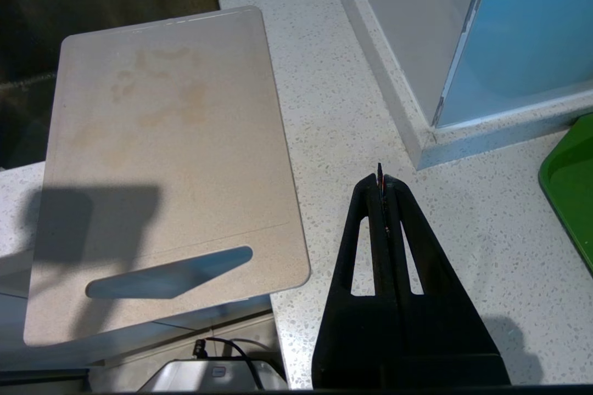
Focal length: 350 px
how wide would u say the board is
Answer in a sentence.
That'd be about 0.244 m.
How far does the board lie from the point of view of this shot? Tell me briefly.
Estimated at 0.357 m.
How far is the board located from the counter? Tell me briefly.
Best guess: 0.324 m.
